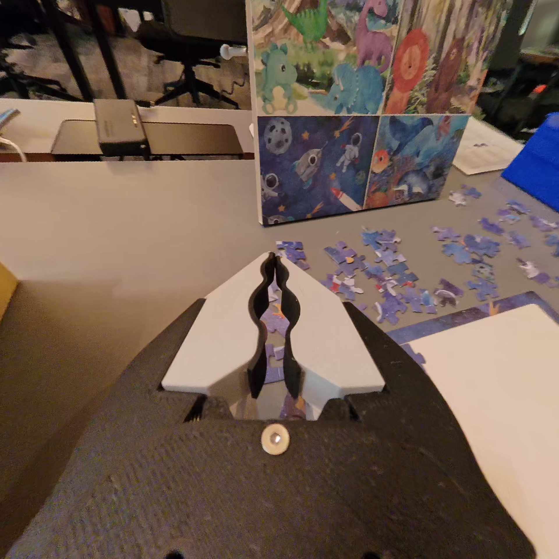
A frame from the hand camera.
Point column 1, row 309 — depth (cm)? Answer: approximately 18.4 centimetres
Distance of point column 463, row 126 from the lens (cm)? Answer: approximately 32.0 centimetres
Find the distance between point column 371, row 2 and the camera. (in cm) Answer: approximately 21.1 centimetres
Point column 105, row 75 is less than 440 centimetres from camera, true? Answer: yes
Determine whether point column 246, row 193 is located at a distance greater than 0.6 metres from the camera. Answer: no
